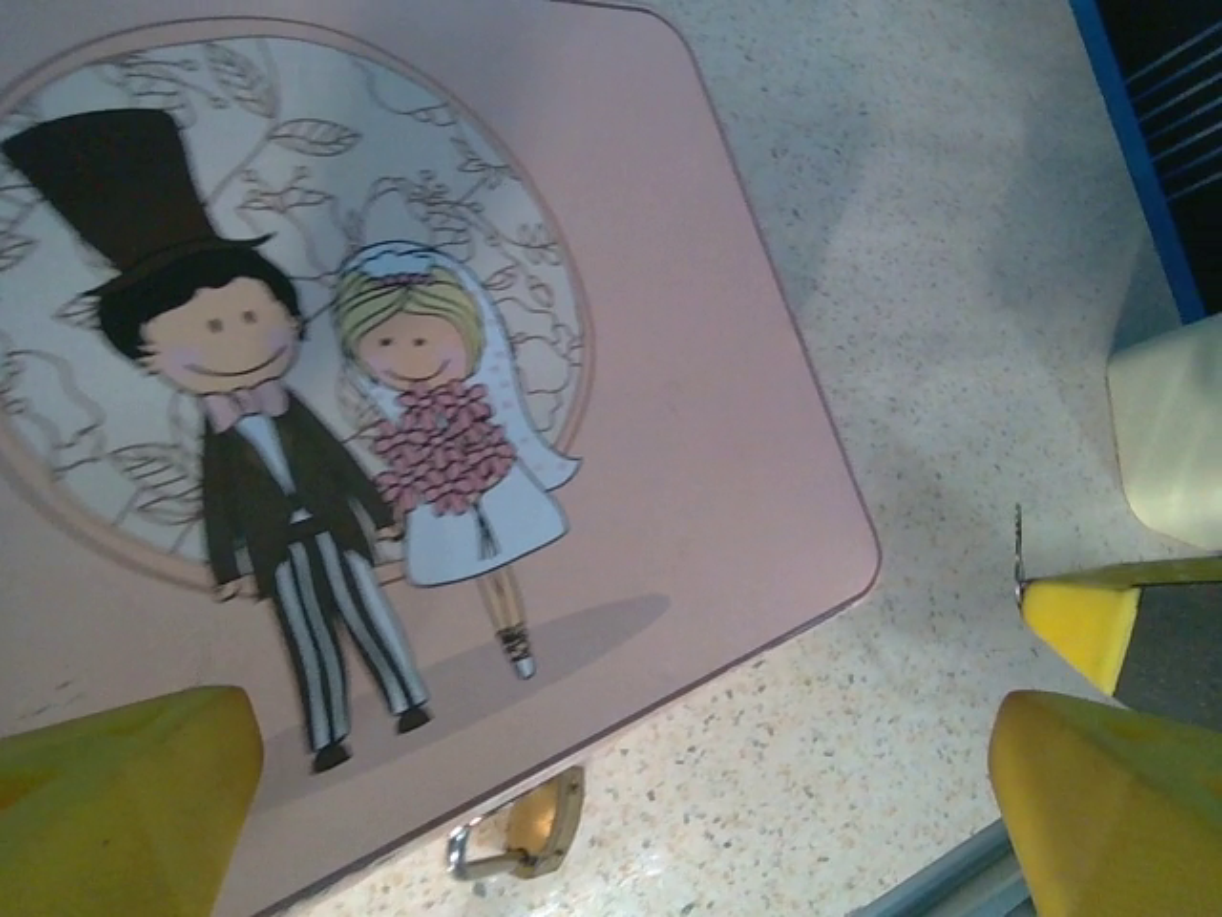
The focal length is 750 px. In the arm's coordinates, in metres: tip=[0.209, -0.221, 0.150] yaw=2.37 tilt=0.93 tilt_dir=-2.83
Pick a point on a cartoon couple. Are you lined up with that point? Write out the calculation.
Cartoon couple: at (197, 306)
Where the gripper would land if lowered vertically: (465, 718)
Offset right in the picture ≈ -0.056 m
Offset up in the picture ≈ 0.069 m
Picture right, in the arm's axes = (cos(yaw), sin(yaw)) = (cos(2.37), sin(2.37)) = (-0.717, 0.697)
Picture up, in the arm's axes = (-sin(yaw), cos(yaw)) = (-0.697, -0.717)
Move = offset right * picture right + offset up * picture up = -0.056 * (-0.717, 0.697) + 0.069 * (-0.697, -0.717) = (-0.008, -0.089) m
New position = tip + move = (0.209, -0.221) + (-0.008, -0.089) = (0.201, -0.310) m
Distance to move = sqrt((-0.008)^2 + (-0.089)^2) = 0.089 m
Lined up (within 0.02 m)? 0.089 >= 0.02, so no
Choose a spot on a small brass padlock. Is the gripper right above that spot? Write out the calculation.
Small brass padlock: at (545, 816)
Where the gripper would land if lowered vertically: (465, 718)
Offset right in the picture ≈ 0.048 m
Offset up in the picture ≈ -0.028 m
Picture right, in the arm's axes = (cos(yaw), sin(yaw)) = (cos(2.37), sin(2.37)) = (-0.717, 0.697)
Picture up, in the arm's axes = (-sin(yaw), cos(yaw)) = (-0.697, -0.717)
Move = offset right * picture right + offset up * picture up = 0.048 * (-0.717, 0.697) + (-0.028) * (-0.697, -0.717) = (-0.015, 0.054) m
New position = tip + move = (0.209, -0.221) + (-0.015, 0.054) = (0.194, -0.167) m
Distance to move = sqrt((-0.015)^2 + 0.054^2) = 0.056 m
Lined up (within 0.02 m)? 0.056 >= 0.02, so no
